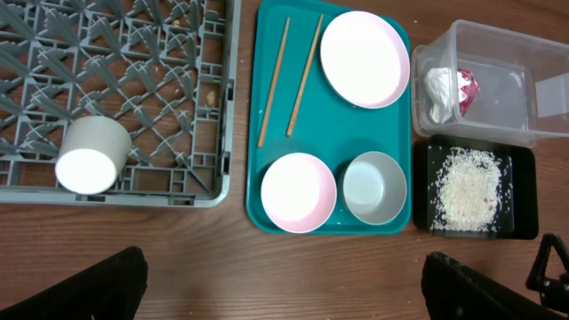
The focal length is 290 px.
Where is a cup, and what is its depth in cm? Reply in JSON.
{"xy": [98, 142], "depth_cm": 32.0}
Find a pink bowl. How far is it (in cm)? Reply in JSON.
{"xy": [299, 182], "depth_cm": 46.3}
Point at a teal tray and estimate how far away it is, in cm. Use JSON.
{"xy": [342, 130], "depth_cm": 52.0}
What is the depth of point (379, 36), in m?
0.550
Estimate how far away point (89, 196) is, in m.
0.326
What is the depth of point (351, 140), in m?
0.523
